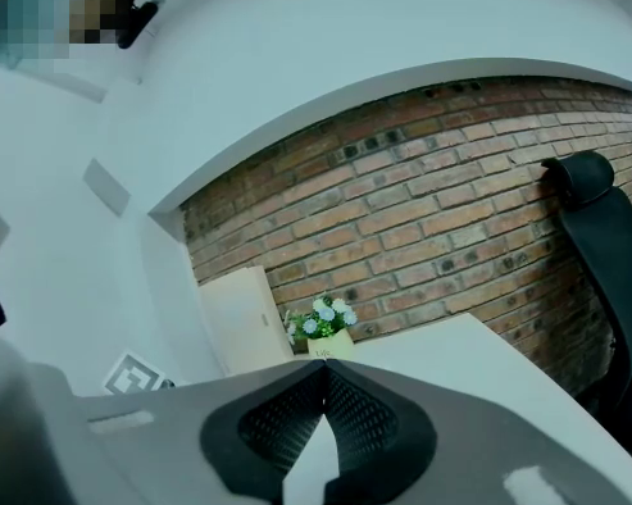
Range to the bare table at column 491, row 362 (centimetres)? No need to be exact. 23 cm
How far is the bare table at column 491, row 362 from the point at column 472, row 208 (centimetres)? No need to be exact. 40 cm
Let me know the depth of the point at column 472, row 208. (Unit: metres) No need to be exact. 0.44 m
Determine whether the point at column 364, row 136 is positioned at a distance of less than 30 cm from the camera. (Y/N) N
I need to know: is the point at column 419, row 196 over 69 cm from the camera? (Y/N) N
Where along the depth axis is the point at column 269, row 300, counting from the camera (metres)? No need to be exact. 0.56 m
